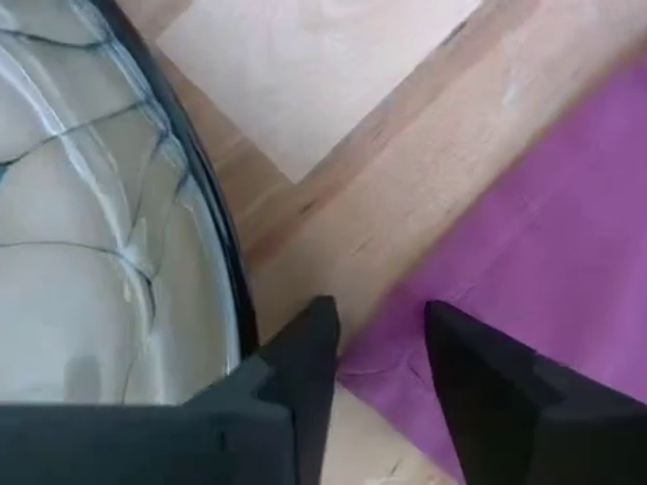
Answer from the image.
**Question:** Is the spot at pixel (66, 310) less than 4 cm away from where the picture was taken?
**Answer:** Nope

**Question:** How much distance separates the camera from the spot at pixel (376, 111)?
**Answer:** About 9.5 cm

**Question:** Determine the additional camera distance of the spot at pixel (148, 259) over the spot at pixel (297, 371).
**Answer:** About 3.3 cm

**Question:** Tell me how far into the scene the spot at pixel (95, 236) sits, measured from the camera.
**Answer:** About 9.8 cm

**Question:** How far is the spot at pixel (237, 38) from me, looking through this camera?
**Answer:** About 9.3 cm

